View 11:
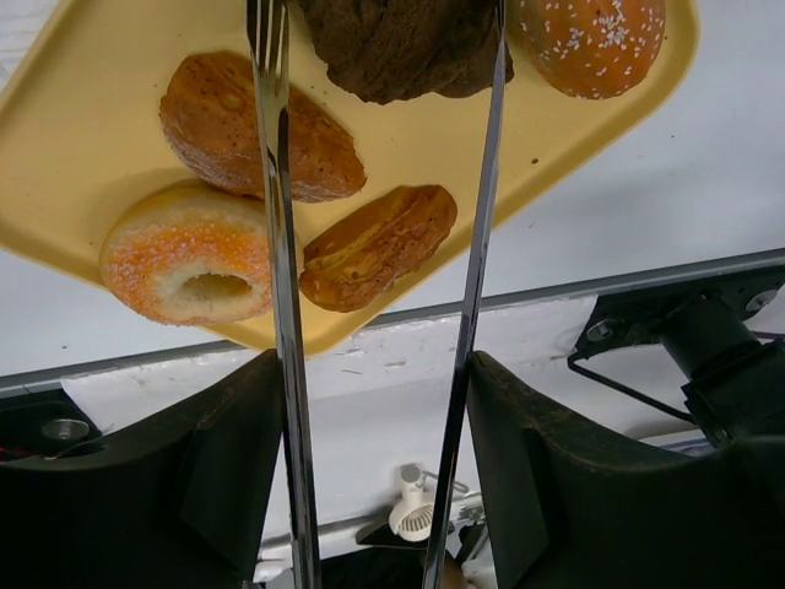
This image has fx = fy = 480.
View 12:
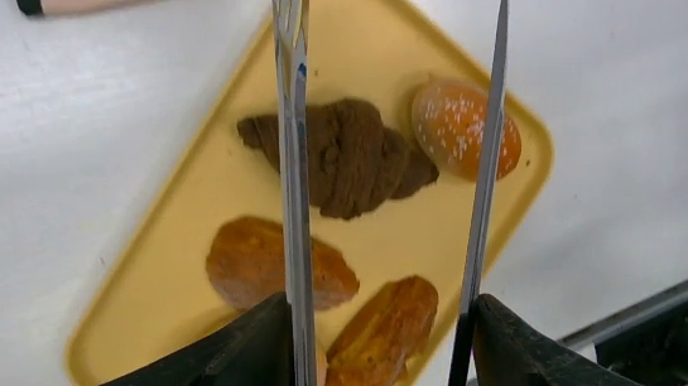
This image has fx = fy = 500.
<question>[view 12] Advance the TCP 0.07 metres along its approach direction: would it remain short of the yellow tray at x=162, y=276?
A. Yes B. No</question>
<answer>A. Yes</answer>
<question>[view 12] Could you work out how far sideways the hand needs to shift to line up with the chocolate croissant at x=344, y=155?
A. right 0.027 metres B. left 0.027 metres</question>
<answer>B. left 0.027 metres</answer>
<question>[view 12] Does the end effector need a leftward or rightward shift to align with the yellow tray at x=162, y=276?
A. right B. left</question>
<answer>B. left</answer>
